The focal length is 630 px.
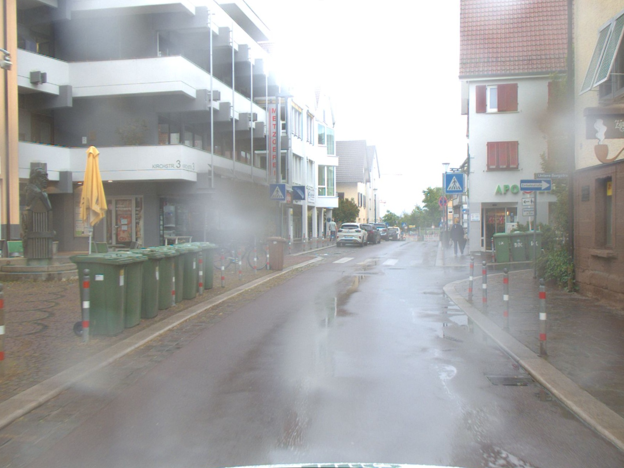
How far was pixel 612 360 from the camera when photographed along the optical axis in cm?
723

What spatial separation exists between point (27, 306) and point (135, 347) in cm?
460

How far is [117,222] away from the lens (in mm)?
28738

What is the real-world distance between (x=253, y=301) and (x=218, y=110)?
1916 cm

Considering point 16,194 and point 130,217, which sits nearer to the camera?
point 16,194

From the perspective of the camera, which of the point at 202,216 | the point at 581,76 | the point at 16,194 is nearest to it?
the point at 581,76

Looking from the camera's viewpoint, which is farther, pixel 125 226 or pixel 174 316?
pixel 125 226

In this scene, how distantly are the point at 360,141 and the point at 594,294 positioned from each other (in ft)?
212

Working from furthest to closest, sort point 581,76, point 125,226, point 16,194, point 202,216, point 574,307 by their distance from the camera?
point 202,216, point 125,226, point 16,194, point 581,76, point 574,307

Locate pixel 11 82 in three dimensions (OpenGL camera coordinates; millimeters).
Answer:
(-11477, 5524, -24187)

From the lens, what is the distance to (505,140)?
29.6 m

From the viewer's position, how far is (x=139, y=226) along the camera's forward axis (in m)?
28.4

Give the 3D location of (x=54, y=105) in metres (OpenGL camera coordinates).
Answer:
(-11.03, 5.26, -27.08)

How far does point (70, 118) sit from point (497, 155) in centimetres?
1999

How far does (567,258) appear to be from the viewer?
46.3 feet

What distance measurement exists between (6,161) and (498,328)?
2081 cm

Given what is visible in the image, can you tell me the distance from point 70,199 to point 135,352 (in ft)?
76.6

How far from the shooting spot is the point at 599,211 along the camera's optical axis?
12794 millimetres

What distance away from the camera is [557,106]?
83.3 ft

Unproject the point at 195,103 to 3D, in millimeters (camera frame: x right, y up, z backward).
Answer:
(-5128, 5482, -27898)

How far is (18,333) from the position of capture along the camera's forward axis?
28.8 feet

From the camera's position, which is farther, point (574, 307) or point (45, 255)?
point (45, 255)

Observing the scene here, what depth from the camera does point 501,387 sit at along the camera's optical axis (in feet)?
20.6
